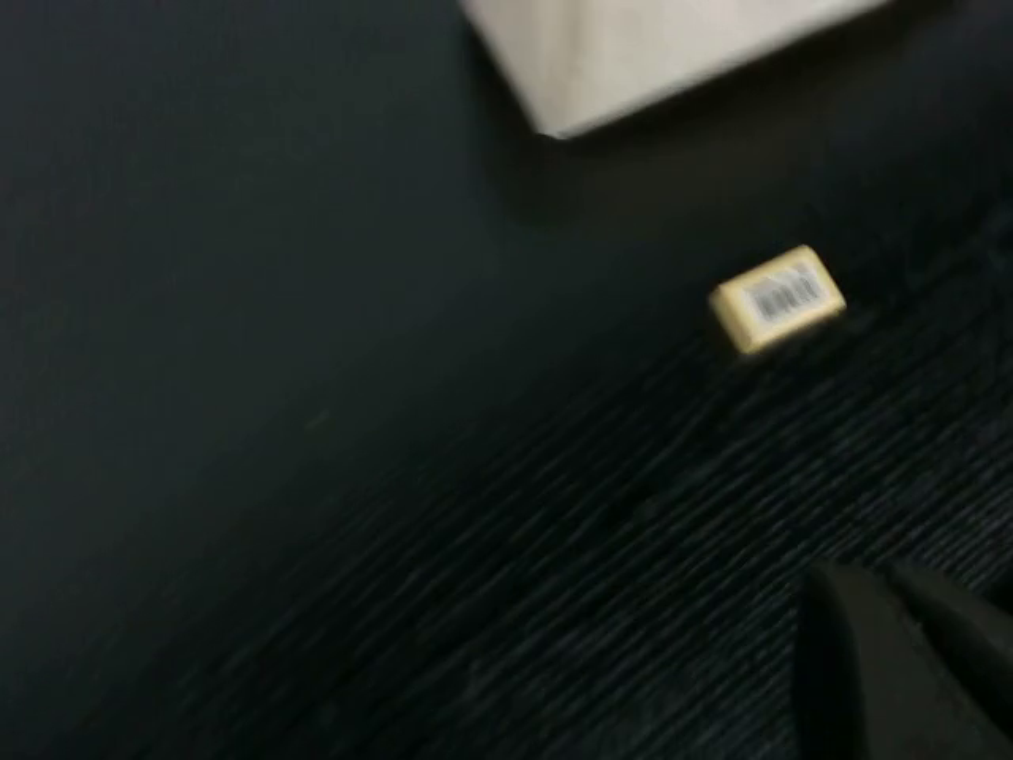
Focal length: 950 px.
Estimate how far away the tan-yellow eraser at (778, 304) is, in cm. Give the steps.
True span ≈ 2.4 cm
Endpoints: (760, 267), (792, 332)
Span in the image = √((792 − 760)² + (332 − 267)²) = 72 px
Distance from the camera = focal length × true span ÷ span in the image = 950 × 2.4 ÷ 72 = 31.7 cm
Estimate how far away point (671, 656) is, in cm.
28.3
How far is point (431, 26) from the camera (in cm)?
34.2
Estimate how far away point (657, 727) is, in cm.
28.0
